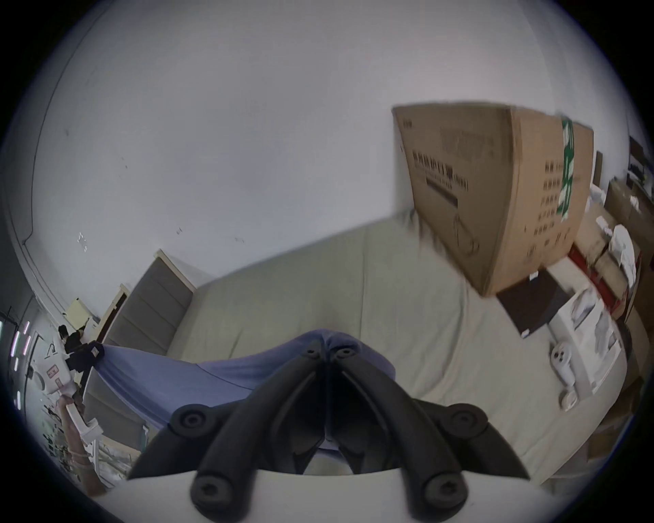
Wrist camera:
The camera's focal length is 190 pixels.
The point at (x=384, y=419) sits 4.8 centimetres from the camera.
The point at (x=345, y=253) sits 83.7 centimetres from the camera.
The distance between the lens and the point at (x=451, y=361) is 37.3 centimetres.
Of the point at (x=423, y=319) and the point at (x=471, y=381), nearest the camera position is the point at (x=471, y=381).
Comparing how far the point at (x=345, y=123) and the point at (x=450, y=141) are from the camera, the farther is the point at (x=345, y=123).
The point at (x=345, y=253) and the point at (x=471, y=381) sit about 66.8 centimetres from each other.
